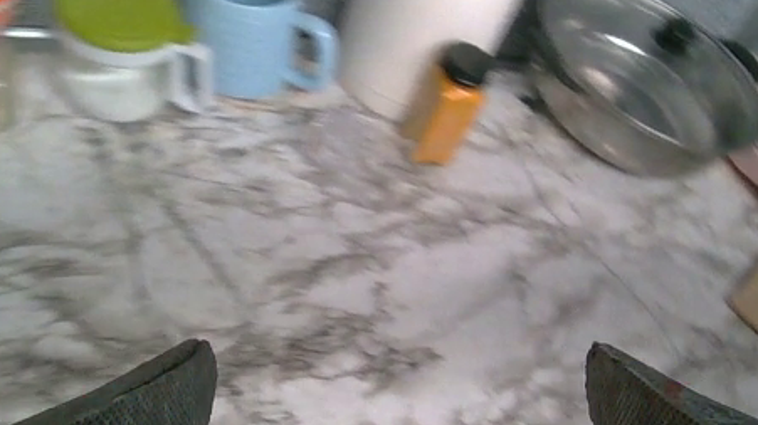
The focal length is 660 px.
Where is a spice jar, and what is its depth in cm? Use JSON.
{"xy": [447, 101], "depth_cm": 53.3}
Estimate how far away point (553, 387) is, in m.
0.505
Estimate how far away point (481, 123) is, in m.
0.660
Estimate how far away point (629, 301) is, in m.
0.590
